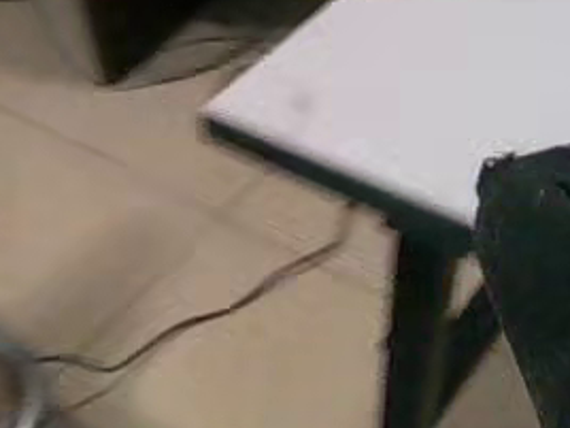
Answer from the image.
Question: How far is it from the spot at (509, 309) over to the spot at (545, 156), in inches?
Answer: Somewhere around 0.7 inches.

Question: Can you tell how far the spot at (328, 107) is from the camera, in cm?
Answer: 39.1 centimeters from the camera.

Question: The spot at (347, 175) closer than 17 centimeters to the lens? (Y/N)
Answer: N

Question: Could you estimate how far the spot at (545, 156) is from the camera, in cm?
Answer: It's 9.8 centimeters away.

